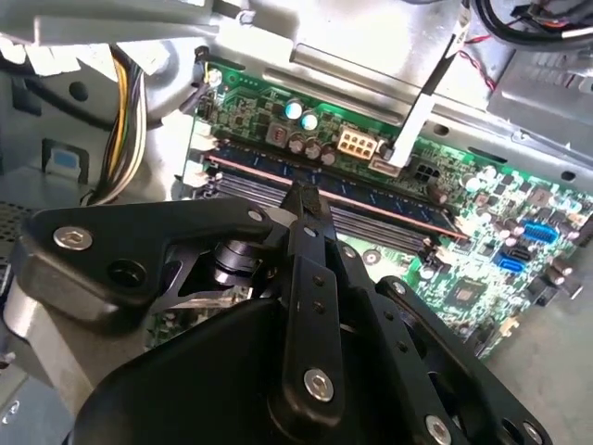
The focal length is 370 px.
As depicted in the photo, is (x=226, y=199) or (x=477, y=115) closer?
(x=226, y=199)

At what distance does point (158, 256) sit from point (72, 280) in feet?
0.055

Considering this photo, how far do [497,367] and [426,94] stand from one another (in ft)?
0.686

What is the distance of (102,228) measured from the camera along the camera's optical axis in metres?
0.074

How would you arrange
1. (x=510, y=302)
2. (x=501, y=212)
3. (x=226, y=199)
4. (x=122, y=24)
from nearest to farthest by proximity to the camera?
(x=122, y=24) → (x=226, y=199) → (x=501, y=212) → (x=510, y=302)

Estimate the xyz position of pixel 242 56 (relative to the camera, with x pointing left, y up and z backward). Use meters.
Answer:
(0.027, 0.085, -0.186)

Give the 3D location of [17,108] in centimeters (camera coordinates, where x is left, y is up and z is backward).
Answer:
(15.5, 6.3, -20.2)

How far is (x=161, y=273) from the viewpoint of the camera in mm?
72

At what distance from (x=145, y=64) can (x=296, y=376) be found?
150 mm

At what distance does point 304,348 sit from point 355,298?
0.033 metres

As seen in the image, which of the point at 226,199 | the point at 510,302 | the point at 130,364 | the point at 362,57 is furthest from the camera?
the point at 510,302

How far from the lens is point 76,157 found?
8.46 inches

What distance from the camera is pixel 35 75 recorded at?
194mm

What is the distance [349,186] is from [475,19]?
10.1cm

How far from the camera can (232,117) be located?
0.193 m

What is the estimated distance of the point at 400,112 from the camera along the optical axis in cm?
20.0

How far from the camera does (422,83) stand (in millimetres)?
199

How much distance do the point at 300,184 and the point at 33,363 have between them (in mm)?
107

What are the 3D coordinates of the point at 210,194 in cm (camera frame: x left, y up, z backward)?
(4.8, 1.6, -20.7)

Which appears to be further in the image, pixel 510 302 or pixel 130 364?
pixel 510 302

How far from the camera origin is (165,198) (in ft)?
0.748

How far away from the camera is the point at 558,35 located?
0.426ft

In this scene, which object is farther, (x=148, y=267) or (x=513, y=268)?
(x=513, y=268)
